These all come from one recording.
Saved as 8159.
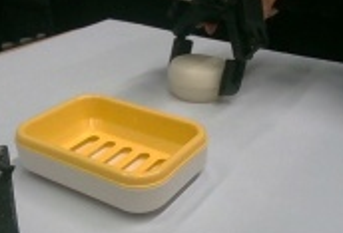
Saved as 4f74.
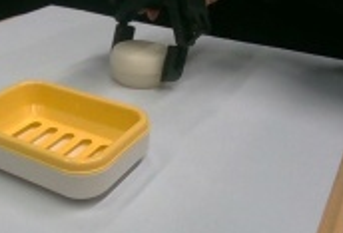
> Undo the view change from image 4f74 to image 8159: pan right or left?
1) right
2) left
1
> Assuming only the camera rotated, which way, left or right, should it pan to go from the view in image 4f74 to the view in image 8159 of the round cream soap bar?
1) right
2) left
2
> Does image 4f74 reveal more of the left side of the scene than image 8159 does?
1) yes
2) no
2
